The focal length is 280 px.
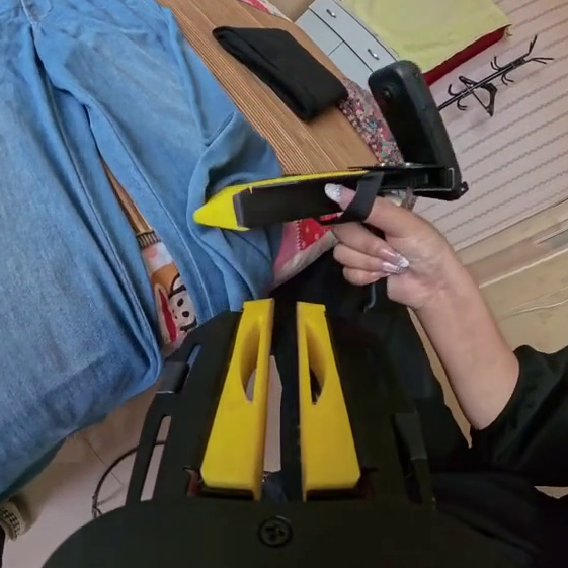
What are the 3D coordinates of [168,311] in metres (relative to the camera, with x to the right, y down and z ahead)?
(-0.090, 0.020, 0.211)

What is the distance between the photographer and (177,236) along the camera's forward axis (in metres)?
0.211

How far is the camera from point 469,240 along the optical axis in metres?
2.193

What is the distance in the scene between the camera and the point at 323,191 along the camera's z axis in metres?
0.181

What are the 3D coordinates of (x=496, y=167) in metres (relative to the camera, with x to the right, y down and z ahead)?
(1.670, -0.964, 1.793)

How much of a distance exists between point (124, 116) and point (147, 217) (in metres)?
0.118

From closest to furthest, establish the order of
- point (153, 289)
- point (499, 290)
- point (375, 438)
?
point (375, 438), point (153, 289), point (499, 290)

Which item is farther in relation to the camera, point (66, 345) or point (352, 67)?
point (352, 67)

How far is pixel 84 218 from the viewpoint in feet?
0.531

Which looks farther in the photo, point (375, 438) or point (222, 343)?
point (222, 343)

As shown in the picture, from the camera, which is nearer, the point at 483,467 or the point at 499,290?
the point at 483,467

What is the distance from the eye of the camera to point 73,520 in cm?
43.6

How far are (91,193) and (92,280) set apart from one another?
67 mm

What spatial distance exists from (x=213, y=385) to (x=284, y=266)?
0.267 m

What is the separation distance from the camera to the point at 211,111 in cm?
29.3

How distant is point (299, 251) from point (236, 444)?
307 mm

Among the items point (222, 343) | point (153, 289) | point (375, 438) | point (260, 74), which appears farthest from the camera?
point (260, 74)

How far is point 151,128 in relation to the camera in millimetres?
235

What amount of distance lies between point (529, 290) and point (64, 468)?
1.881 m

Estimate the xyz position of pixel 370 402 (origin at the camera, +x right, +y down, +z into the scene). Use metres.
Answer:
(0.025, 0.034, 0.076)

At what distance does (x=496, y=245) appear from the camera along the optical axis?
6.406ft

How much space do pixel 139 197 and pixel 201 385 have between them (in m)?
0.175

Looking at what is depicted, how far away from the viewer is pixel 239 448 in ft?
0.210
